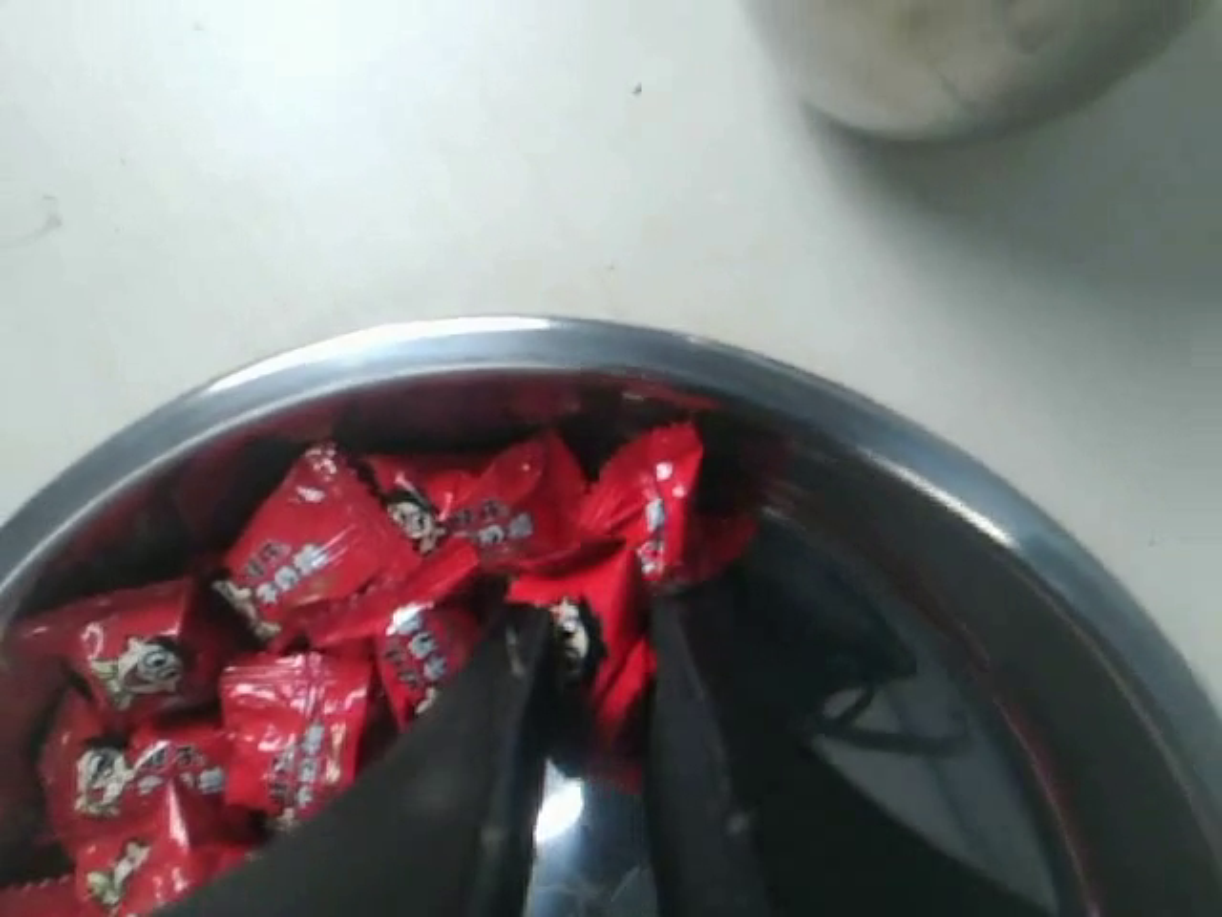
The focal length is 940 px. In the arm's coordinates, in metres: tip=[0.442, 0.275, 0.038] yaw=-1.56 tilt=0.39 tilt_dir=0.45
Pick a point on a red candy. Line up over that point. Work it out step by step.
Red candy: pixel (294, 711)
Spot straight below the gripper: (603, 669)
Error right in the image ≈ -0.059 m
Error up in the image ≈ -0.019 m
Image right, in the arm's axes = (cos(yaw), sin(yaw)) = (cos(-1.56), sin(-1.56)) = (0.011, -1.000)
Image up, in the arm's axes = (-sin(yaw), cos(yaw)) = (1.000, 0.011)
Move = error right · image right + error up · image up = -0.059 · (0.011, -1.000) + (-0.019) · (1.000, 0.011) = (-0.020, 0.059) m
New position = tip + move = (0.442, 0.275) + (-0.020, 0.059) = (0.422, 0.334) m
Length of the move = √((-0.020)² + 0.059²) = 0.062 m
Lined up before moving (within 0.02 m)? 0.062 ≥ 0.02, so no
